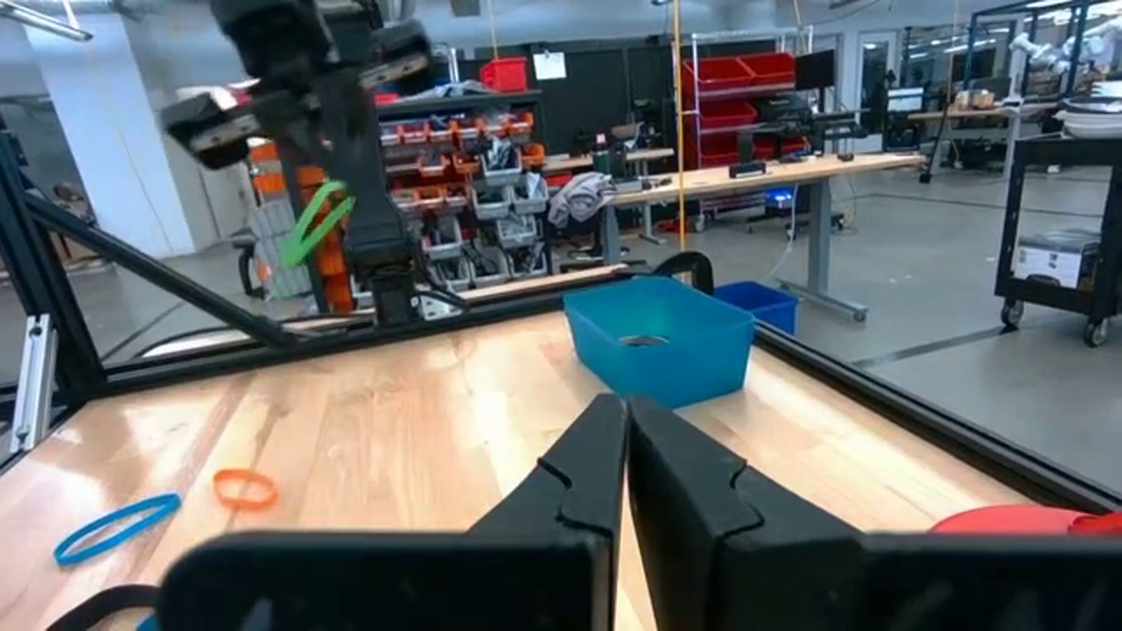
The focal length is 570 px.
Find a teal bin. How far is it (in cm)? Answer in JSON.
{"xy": [640, 361], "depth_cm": 47.1}
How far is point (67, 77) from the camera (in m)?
4.320
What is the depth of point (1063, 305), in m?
2.337
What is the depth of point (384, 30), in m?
0.385
